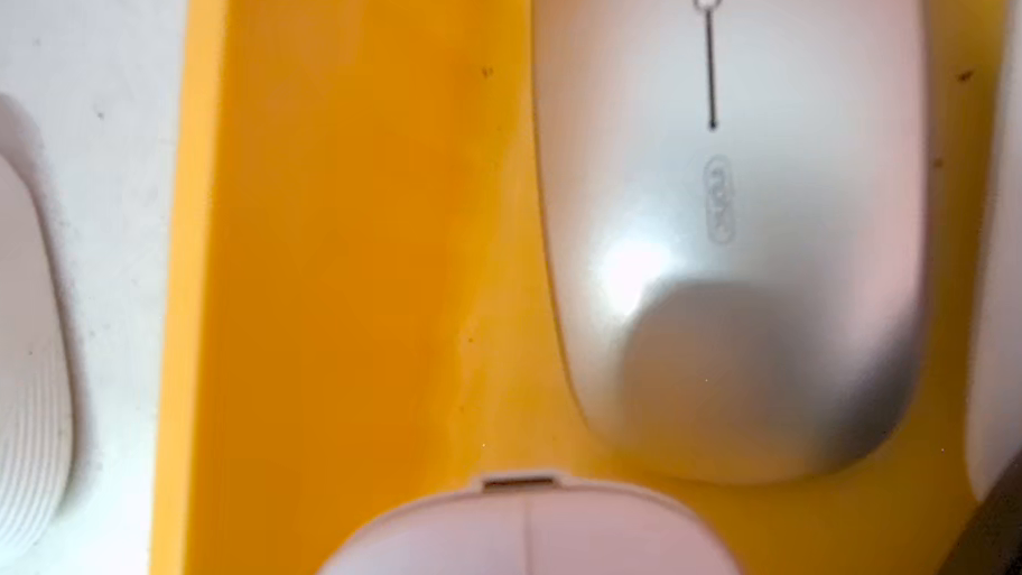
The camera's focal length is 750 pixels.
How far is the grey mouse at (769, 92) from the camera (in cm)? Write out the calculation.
Physical size ≈ 5.6 cm
Opposite edges: (534, 102), (926, 87)
Size in the image = √((926 − 534)² + (102 − 87)²) = 392 px
Distance from the camera = focal length × physical size / size in the image = 750 × 5.6 / 392 = 10.7 cm
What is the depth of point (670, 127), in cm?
11.1
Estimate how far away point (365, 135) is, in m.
0.12
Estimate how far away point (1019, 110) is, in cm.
10.2
